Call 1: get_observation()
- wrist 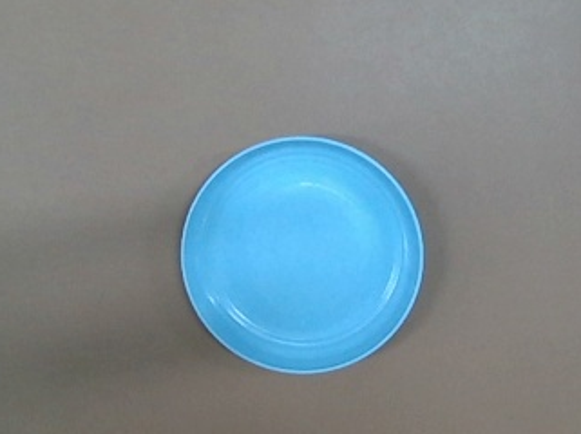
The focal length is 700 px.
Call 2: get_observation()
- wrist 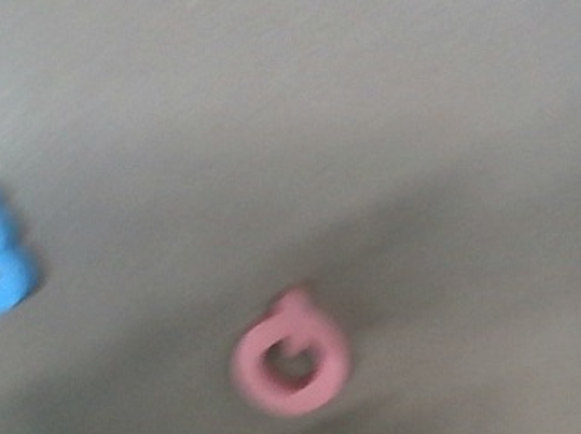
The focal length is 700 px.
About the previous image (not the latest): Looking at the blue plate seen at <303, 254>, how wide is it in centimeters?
~19.9 centimeters
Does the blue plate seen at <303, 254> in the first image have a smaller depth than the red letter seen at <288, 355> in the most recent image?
No
